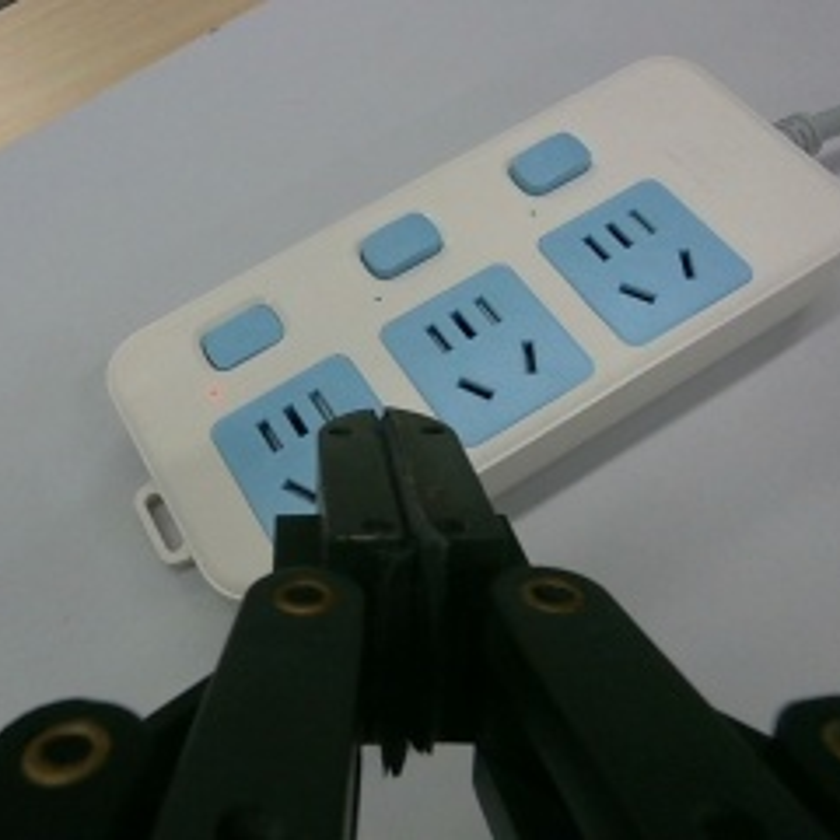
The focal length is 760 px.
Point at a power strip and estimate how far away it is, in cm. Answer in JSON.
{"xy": [488, 334], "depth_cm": 16.3}
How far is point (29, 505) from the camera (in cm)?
19.3
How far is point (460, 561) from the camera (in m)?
0.080
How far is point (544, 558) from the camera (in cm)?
17.4
